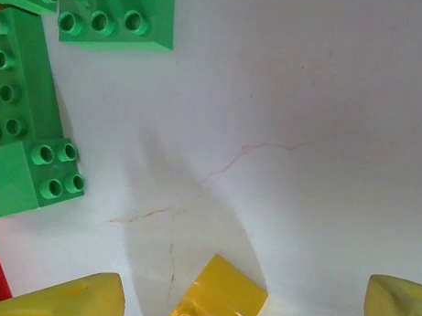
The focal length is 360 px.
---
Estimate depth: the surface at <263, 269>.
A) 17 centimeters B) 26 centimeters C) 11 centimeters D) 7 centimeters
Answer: A
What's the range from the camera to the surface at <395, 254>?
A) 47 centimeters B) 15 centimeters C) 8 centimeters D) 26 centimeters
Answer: B
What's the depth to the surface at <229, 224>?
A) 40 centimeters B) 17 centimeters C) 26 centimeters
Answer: B
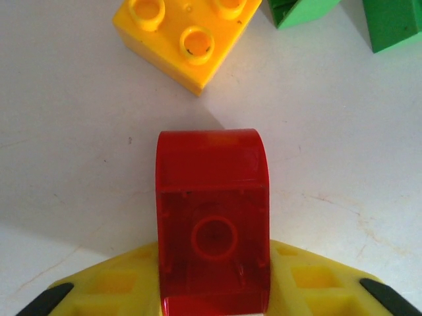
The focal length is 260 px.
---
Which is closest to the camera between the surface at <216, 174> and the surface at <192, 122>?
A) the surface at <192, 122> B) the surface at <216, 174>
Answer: B
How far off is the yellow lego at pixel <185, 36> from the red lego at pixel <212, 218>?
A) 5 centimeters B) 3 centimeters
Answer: A
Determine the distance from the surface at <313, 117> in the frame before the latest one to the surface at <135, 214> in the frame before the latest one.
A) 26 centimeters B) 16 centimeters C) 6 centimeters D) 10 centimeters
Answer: D
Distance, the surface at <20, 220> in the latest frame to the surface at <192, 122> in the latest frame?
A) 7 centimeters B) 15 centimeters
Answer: A
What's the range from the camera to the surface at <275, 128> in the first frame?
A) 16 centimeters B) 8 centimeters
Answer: A
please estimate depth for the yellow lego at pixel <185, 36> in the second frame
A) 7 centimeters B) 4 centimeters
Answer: A
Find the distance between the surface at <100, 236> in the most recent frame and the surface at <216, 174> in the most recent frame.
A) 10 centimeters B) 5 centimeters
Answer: B
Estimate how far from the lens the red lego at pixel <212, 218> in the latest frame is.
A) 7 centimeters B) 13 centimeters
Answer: A
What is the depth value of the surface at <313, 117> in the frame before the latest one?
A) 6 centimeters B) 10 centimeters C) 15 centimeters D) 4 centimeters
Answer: C
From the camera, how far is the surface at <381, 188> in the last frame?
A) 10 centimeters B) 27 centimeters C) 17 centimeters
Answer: A
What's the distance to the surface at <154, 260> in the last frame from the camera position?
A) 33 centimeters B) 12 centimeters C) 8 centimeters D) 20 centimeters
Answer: C
